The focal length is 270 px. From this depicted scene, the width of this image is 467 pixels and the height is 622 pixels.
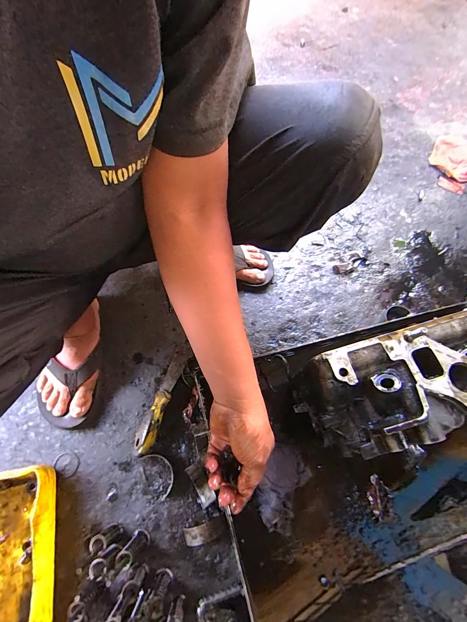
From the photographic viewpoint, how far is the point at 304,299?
59.2 centimetres

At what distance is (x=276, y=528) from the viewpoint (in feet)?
1.366

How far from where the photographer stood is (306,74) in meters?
0.899

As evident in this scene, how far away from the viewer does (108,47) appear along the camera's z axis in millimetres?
165

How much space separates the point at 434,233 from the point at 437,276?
11.1 centimetres

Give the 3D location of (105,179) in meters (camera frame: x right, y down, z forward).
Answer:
(-0.103, -0.106, 0.219)

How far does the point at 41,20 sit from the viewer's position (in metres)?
0.145

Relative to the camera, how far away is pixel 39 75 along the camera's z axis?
6.43 inches

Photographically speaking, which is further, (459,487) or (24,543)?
(459,487)

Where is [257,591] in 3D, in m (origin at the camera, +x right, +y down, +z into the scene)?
(0.035, 0.412, 0.398)

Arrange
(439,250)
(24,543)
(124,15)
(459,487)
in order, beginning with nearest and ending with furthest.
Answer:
(124,15)
(24,543)
(459,487)
(439,250)

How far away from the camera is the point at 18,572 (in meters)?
0.402

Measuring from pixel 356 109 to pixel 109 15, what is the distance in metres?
0.192

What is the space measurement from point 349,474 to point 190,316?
0.398 meters

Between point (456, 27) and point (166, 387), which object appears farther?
point (456, 27)

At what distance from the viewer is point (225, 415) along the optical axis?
0.995ft

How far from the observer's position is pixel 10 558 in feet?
1.333

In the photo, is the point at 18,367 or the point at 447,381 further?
the point at 447,381

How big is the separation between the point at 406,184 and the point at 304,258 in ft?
1.256

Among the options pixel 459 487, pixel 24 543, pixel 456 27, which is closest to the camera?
pixel 24 543

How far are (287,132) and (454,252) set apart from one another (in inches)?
24.88

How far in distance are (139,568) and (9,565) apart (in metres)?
0.193

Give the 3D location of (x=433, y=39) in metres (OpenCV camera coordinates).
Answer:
(0.726, -0.986, 0.985)
